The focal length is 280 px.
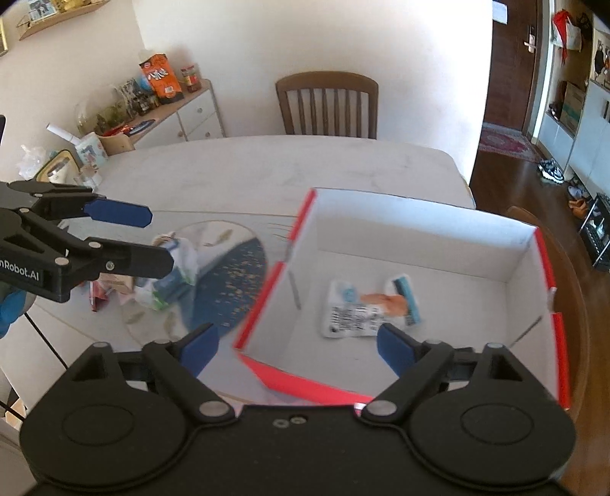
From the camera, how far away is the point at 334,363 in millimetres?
273

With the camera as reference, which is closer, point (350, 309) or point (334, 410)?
point (334, 410)

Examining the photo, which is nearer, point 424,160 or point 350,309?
point 350,309

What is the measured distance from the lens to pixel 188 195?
520mm

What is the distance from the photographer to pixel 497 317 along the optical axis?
27.9 centimetres

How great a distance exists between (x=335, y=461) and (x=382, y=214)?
296mm

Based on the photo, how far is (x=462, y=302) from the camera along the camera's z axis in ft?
0.98

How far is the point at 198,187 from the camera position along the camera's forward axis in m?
0.53

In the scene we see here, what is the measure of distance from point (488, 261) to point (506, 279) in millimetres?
48

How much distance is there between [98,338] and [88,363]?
0.38 metres

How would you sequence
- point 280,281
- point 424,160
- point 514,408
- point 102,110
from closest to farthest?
point 514,408 → point 280,281 → point 424,160 → point 102,110

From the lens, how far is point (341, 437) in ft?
0.16

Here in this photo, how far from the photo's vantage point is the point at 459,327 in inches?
11.05

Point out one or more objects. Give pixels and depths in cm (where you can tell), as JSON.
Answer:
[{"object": "placemat", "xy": [229, 282], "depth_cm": 37.0}, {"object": "wooden chair", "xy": [327, 105]}]

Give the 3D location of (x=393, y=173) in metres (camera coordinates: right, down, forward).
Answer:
(0.155, -0.159, 0.471)

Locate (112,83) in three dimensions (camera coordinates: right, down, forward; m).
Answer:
(-0.827, -0.764, 0.807)

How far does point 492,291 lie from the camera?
0.30m

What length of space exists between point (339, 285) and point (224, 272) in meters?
0.16
